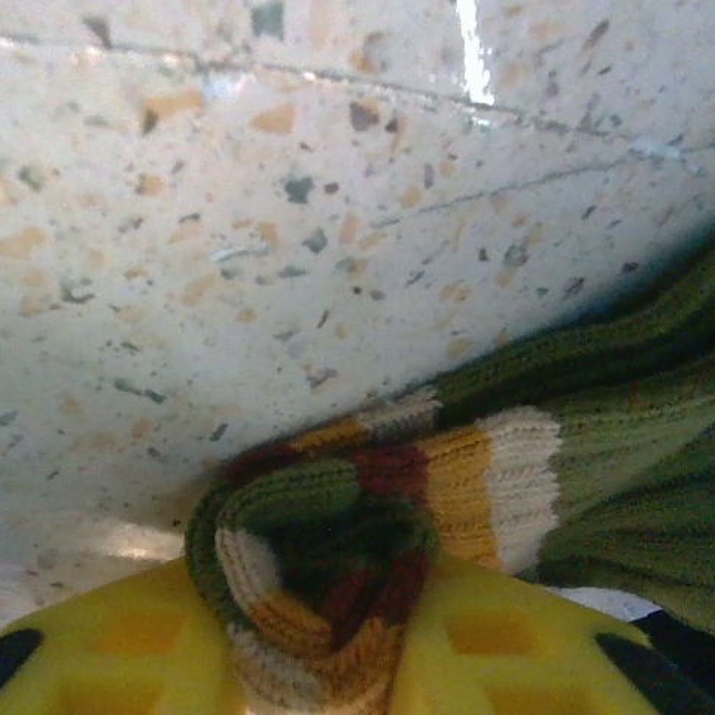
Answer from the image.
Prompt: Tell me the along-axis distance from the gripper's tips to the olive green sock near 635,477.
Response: 0.007 m

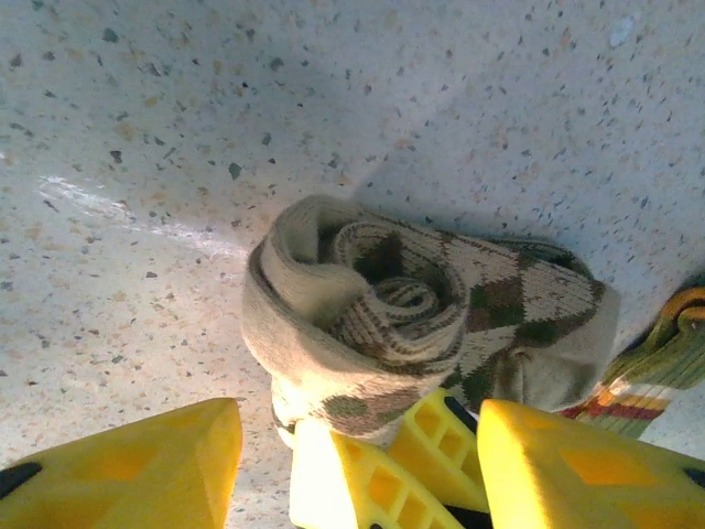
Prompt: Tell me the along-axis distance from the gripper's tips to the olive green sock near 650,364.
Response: 0.112 m

